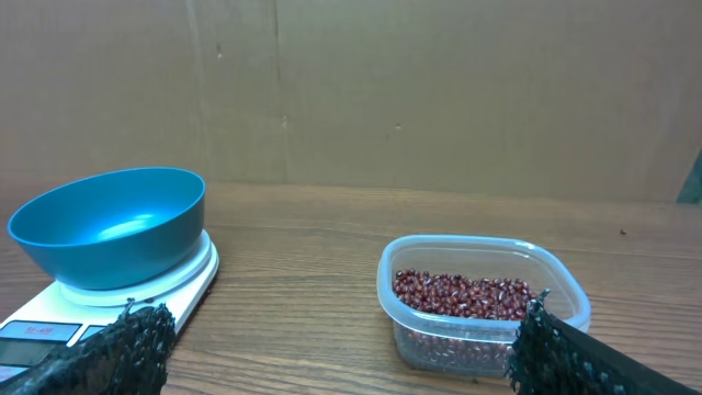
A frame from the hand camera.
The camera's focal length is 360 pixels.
Tell me which way, left or right, the TCP should go for the white scale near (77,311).
left
Compute the distance between the fingertips and the container near (444,343). I need it in m.
roughly 0.195 m
On which side, left or right, of the fingers is the blue bowl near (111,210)?
left
How far in front of the end effector tip, along its axis, is the blue bowl (m)?
roughly 0.292 m
What distance along the pointing axis separates the jaws from the white scale (m)?
roughly 0.175 m
